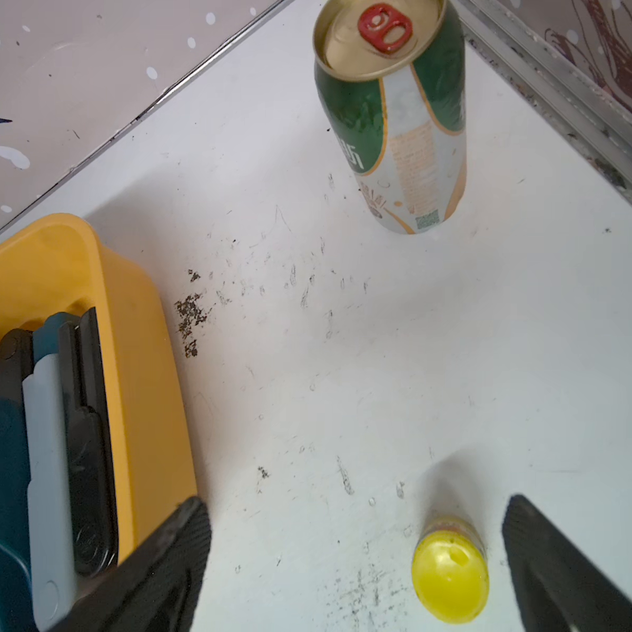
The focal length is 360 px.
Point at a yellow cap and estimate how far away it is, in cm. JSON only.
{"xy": [448, 564], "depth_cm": 15.5}
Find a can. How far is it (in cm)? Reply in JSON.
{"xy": [388, 47], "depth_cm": 13.5}
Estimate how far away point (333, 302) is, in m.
0.24
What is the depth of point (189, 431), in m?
0.25
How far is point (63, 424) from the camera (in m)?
0.21
